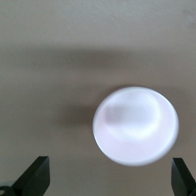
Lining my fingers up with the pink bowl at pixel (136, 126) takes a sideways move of 3.0 centimeters to the right.
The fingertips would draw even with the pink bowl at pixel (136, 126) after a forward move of 18.1 centimeters.
